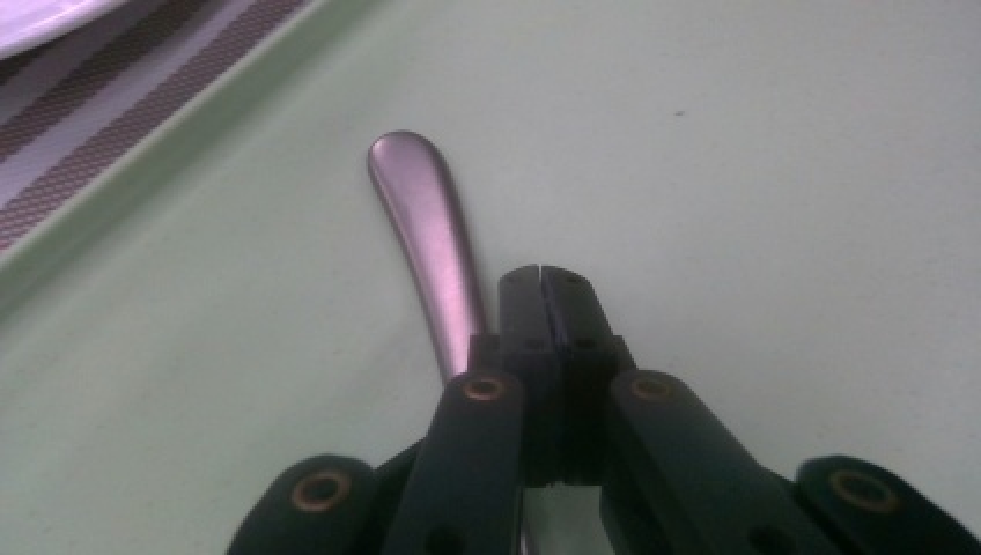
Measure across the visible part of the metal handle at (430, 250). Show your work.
Actual span ~ 1.5 cm
Opposite edges: (408, 259), (466, 238)
Span in the image = sqrt((466 - 408)**2 + (259 - 238)**2) = 62 px
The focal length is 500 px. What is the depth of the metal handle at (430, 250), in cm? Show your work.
Depth = focal length * actual span / span in the image = 500 * 1.5 / 62 = 12.1 cm
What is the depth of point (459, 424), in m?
0.06
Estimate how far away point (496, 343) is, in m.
0.08
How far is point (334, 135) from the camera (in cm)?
13.1
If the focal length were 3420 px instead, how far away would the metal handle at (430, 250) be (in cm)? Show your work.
Depth = focal length * actual span / span in the image = 3420 * 1.5 / 62 = 82.7 cm
